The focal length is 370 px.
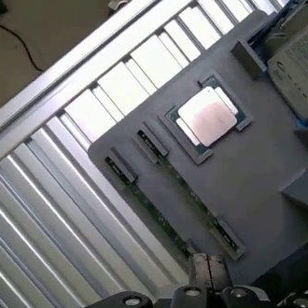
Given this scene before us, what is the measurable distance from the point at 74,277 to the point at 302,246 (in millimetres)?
212

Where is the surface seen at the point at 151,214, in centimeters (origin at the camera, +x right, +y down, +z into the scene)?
(-0.2, 5.6, 34.0)

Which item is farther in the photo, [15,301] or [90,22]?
[90,22]

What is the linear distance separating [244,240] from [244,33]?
19.0 centimetres

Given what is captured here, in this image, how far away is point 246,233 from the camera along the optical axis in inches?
13.16

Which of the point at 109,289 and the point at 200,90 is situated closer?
the point at 200,90

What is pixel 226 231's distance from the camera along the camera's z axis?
12.52 inches

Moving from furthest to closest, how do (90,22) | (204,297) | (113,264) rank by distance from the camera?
(90,22)
(113,264)
(204,297)

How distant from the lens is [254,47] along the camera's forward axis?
308 mm

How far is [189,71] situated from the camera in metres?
0.334

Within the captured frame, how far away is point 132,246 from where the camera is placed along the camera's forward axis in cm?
34.9

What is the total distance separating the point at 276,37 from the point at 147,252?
22.0 cm

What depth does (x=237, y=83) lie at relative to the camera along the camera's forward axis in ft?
1.083

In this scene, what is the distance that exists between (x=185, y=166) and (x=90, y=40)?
0.145m

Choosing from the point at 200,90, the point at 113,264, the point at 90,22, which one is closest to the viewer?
the point at 200,90

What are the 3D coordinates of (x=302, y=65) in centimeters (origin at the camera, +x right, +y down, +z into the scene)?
(10.5, -6.2, 25.4)

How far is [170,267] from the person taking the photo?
0.348 meters

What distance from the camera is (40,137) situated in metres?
0.349

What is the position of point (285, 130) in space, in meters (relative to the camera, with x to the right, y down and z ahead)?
(0.120, -0.022, 0.330)

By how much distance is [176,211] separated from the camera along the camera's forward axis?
13.32 inches

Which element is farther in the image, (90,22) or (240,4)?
(90,22)

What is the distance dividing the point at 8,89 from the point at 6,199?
94.5 centimetres

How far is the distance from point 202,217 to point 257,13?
7.62 inches
